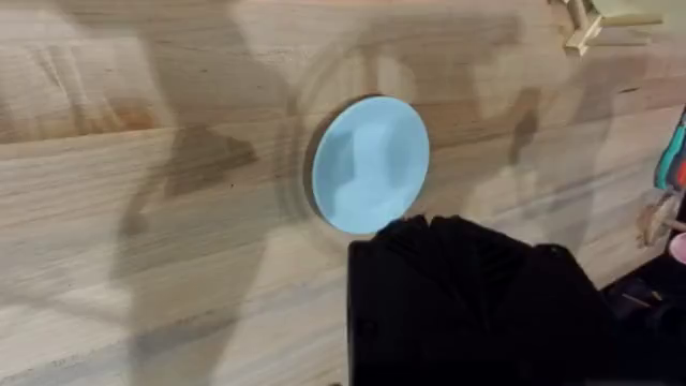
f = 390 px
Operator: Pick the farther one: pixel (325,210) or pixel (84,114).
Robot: It's pixel (325,210).
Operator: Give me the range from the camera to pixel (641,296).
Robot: Maybe 1.361 meters.
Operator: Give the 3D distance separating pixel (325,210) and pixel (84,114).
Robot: About 0.168 meters.
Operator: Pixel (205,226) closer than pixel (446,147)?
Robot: Yes
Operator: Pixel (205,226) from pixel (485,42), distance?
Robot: Approximately 0.285 meters.
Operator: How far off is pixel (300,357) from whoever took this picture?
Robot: About 0.356 meters from the camera.
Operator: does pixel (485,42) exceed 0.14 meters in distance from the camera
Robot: Yes
